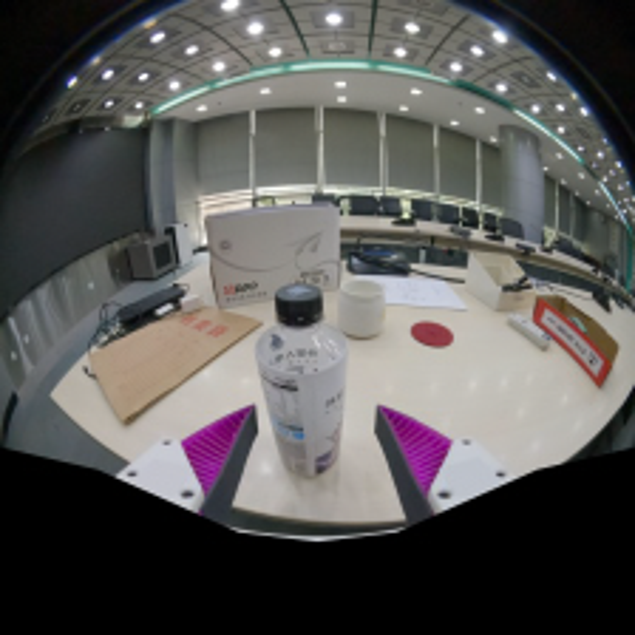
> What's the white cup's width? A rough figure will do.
8 cm
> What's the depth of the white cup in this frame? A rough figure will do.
42 cm
